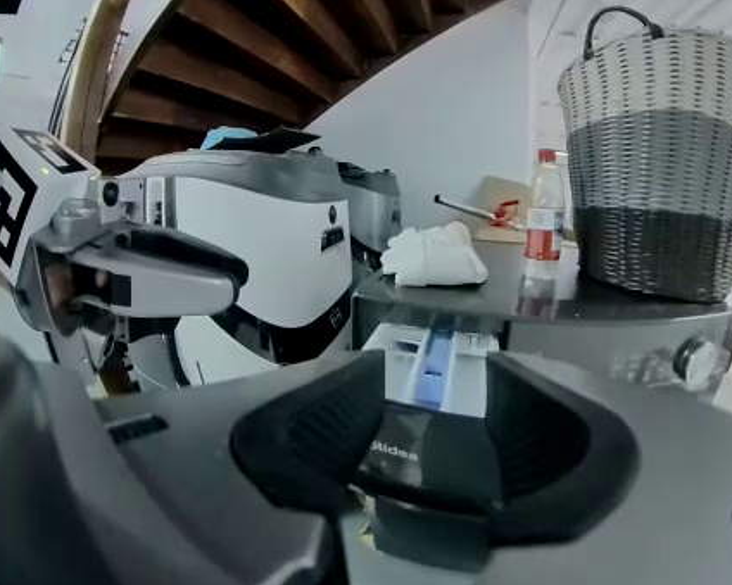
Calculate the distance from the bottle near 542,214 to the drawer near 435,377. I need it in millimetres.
approximately 304 millimetres
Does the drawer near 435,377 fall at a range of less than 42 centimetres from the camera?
yep
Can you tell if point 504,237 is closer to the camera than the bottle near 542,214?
nope
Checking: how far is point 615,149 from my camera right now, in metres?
approximately 0.238 metres
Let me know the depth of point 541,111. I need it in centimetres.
approximately 266.6 centimetres
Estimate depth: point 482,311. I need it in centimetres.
approximately 29.7 centimetres
